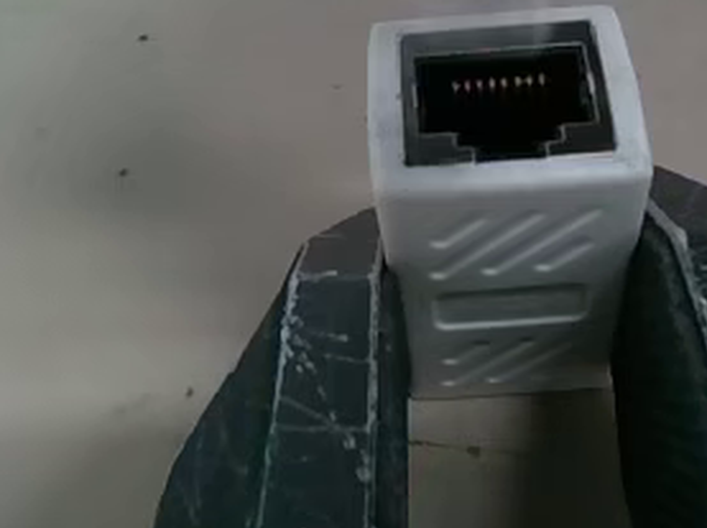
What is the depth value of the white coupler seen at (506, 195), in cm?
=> 7.7 cm
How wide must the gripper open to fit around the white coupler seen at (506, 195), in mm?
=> 20 mm
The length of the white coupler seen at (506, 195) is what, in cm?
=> 3.5 cm
